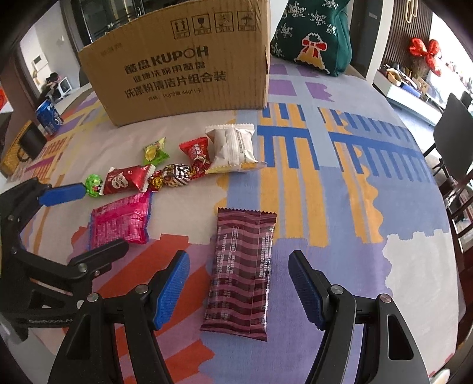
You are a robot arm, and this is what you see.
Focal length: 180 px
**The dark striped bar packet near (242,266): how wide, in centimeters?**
4.0 cm

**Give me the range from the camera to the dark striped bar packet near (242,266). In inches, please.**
4.7 in

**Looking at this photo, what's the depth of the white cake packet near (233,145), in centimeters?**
14.6 cm

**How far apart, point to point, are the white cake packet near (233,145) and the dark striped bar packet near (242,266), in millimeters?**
96 mm

